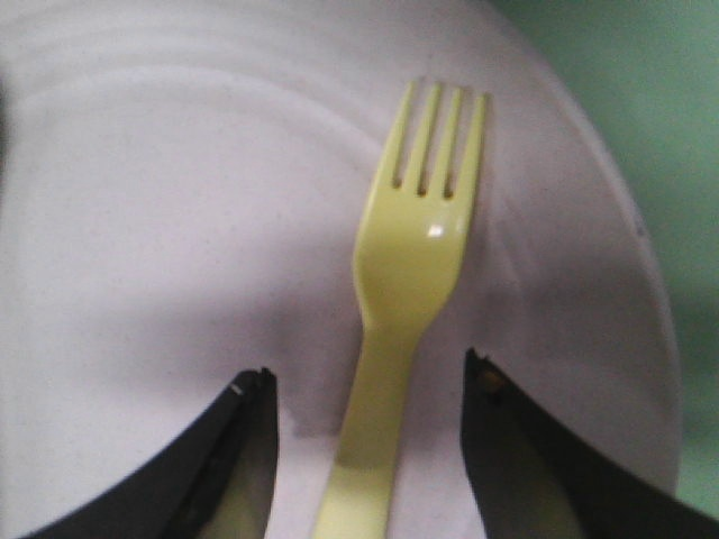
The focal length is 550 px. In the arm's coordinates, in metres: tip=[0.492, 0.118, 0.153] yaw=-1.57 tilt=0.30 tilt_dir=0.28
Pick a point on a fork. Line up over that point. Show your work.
Fork: at (410, 244)
Going straight down, the gripper lands at: (375, 383)
Gap right in the picture ≈ 0.009 m
Gap up in the picture ≈ 0.033 m
Picture right, in the arm's axes = (cos(yaw), sin(yaw)) = (cos(-1.57), sin(-1.57)) = (0.001, -1.000)
Picture up, in the arm's axes = (-sin(yaw), cos(yaw)) = (1.000, 0.001)
Move = gap right × picture right + gap up × picture up = 0.009 × (0.001, -1.000) + 0.033 × (1.000, 0.001) = (0.033, -0.009) m
Goal = tip + move = (0.492, 0.118) + (0.033, -0.009) = (0.525, 0.109) m
Length of the move = √(0.033² + (-0.009)²) = 0.034 m
Lined up before the move (within 0.02 m)? 0.034 ≥ 0.02, so no
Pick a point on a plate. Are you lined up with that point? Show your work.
Plate: at (191, 152)
Going straight down, the gripper lands at: (375, 383)
Gap right in the picture ≈ -0.043 m
Gap up in the picture ≈ 0.056 m
Picture right, in the arm's axes = (cos(yaw), sin(yaw)) = (cos(-1.57), sin(-1.57)) = (0.001, -1.000)
Picture up, in the arm's axes = (-sin(yaw), cos(yaw)) = (1.000, 0.001)
Move = gap right × picture right + gap up × picture up = -0.043 × (0.001, -1.000) + 0.056 × (1.000, 0.001) = (0.056, 0.043) m
Goal = tip + move = (0.492, 0.118) + (0.056, 0.043) = (0.548, 0.161) m
Length of the move = √(0.056² + 0.043²) = 0.071 m
Lined up (within 0.02 m)? 0.071 ≥ 0.02, so no
